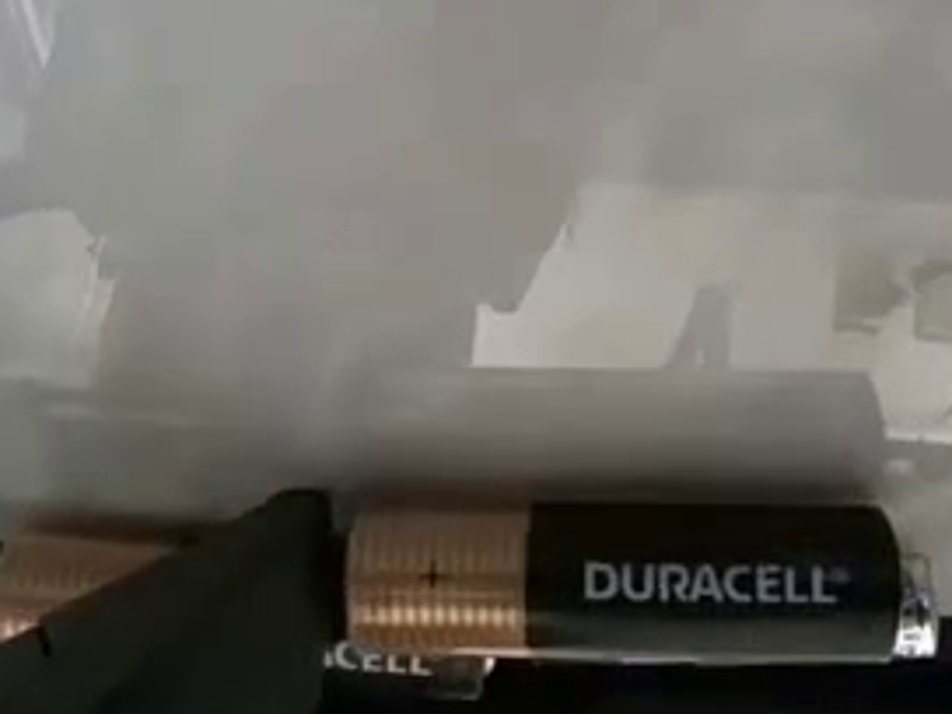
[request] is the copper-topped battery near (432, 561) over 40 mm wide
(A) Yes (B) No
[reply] B
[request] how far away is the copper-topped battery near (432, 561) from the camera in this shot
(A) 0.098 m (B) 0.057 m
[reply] A
